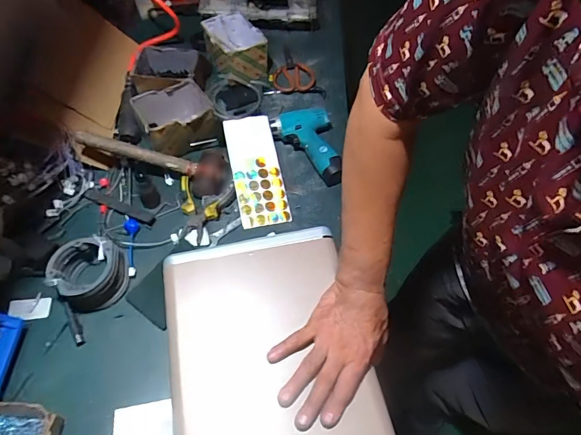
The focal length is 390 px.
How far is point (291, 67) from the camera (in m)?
0.986
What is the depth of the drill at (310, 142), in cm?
85.0
